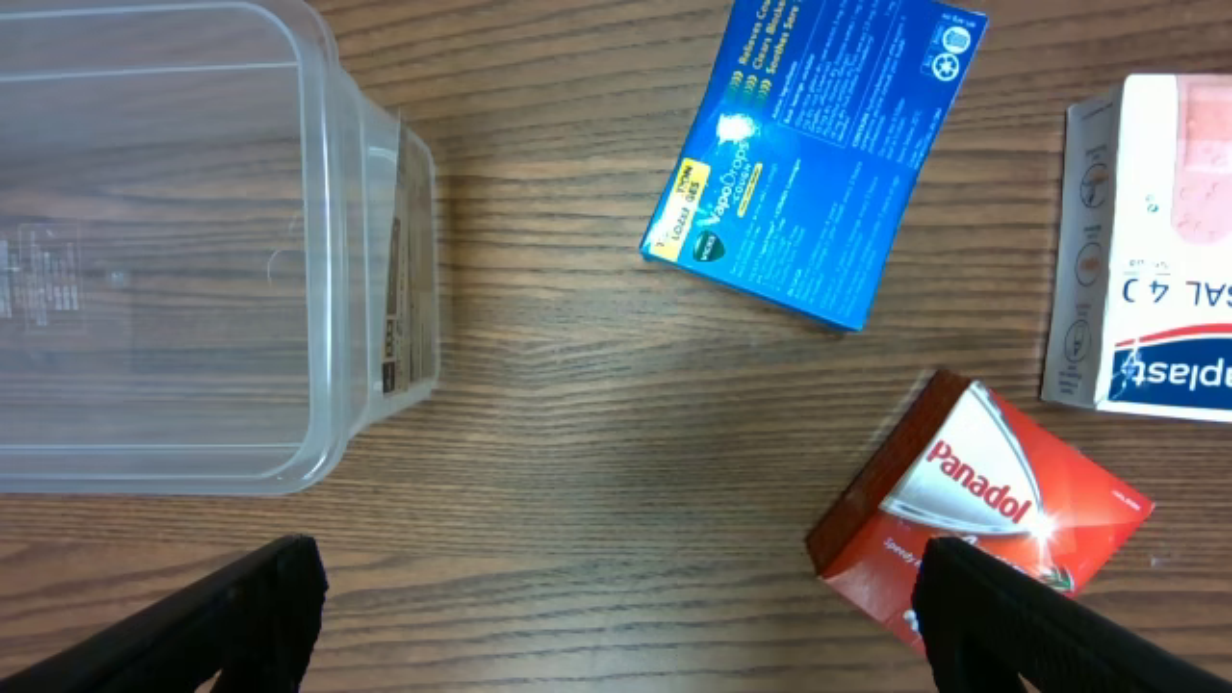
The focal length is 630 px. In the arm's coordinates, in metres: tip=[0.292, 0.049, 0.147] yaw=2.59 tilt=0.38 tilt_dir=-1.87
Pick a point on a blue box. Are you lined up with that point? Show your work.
Blue box: at (840, 70)
Spot straight below the gripper: (651, 407)
Error right in the image ≈ 0.063 m
Error up in the image ≈ 0.121 m
Image right, in the arm's axes = (cos(yaw), sin(yaw)) = (cos(2.59), sin(2.59)) = (-0.852, 0.524)
Image up, in the arm's axes = (-sin(yaw), cos(yaw)) = (-0.524, -0.852)
Move = error right * image right + error up * image up = 0.063 * (-0.852, 0.524) + 0.121 * (-0.524, -0.852) = (-0.117, -0.070) m
New position = tip + move = (0.292, 0.049) + (-0.117, -0.070) = (0.175, -0.021) m
Distance to move = sqrt((-0.117)^2 + (-0.070)^2) = 0.136 m
Lined up (within 0.02 m)? 0.136 >= 0.02, so no
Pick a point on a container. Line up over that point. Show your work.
Container: at (220, 326)
Spot straight below the gripper: (651, 407)
Error right in the image ≈ -0.190 m
Error up in the image ≈ 0.031 m
Image right, in the arm's axes = (cos(yaw), sin(yaw)) = (cos(2.59), sin(2.59)) = (-0.852, 0.524)
Image up, in the arm's axes = (-sin(yaw), cos(yaw)) = (-0.524, -0.852)
Move = error right * image right + error up * image up = -0.190 * (-0.852, 0.524) + 0.031 * (-0.524, -0.852) = (0.146, -0.126) m
New position = tip + move = (0.292, 0.049) + (0.146, -0.126) = (0.438, -0.077) m
Distance to move = sqrt(0.146^2 + (-0.126)^2) = 0.193 m
Lined up to begin with (within 0.02 m)? 0.193 >= 0.02, so no
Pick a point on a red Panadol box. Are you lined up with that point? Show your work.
Red Panadol box: at (973, 478)
Spot straight below the gripper: (651, 407)
Error right in the image ≈ 0.110 m
Error up in the image ≈ -0.016 m
Image right, in the arm's axes = (cos(yaw), sin(yaw)) = (cos(2.59), sin(2.59)) = (-0.852, 0.524)
Image up, in the arm's axes = (-sin(yaw), cos(yaw)) = (-0.524, -0.852)
Move = error right * image right + error up * image up = 0.110 * (-0.852, 0.524) + (-0.016) * (-0.524, -0.852) = (-0.085, 0.071) m
New position = tip + move = (0.292, 0.049) + (-0.085, 0.071) = (0.207, 0.120) m
Distance to move = sqrt((-0.085)^2 + 0.071^2) = 0.111 m
Lined up (within 0.02 m)? 0.111 >= 0.02, so no
